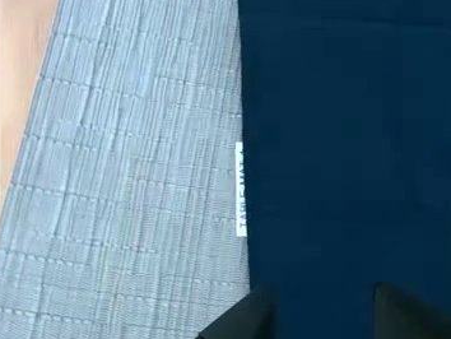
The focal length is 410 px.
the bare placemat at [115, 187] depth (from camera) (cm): 19.8
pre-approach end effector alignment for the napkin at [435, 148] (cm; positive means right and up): (7.3, 1.7)
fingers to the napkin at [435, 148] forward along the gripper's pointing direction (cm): 13.1
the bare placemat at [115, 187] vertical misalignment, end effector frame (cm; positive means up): 0.4
